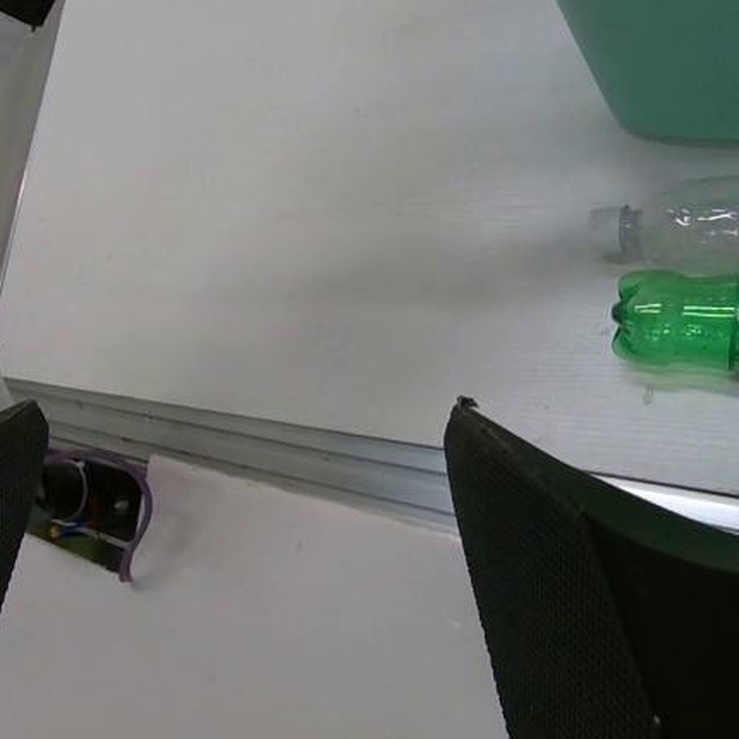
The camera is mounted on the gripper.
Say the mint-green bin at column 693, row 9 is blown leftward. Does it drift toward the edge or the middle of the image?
The middle.
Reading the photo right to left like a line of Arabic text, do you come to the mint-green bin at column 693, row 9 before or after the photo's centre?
Before.
